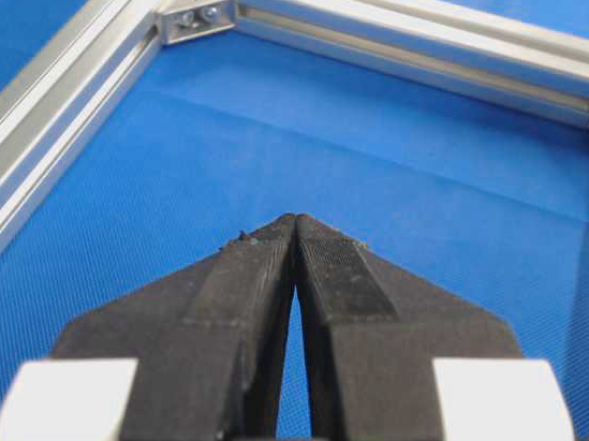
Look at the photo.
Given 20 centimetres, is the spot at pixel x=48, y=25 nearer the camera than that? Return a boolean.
false
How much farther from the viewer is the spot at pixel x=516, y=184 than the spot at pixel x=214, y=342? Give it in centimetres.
22.1 centimetres
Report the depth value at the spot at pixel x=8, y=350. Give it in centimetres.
23.5 centimetres
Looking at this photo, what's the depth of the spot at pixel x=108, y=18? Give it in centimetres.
31.0 centimetres
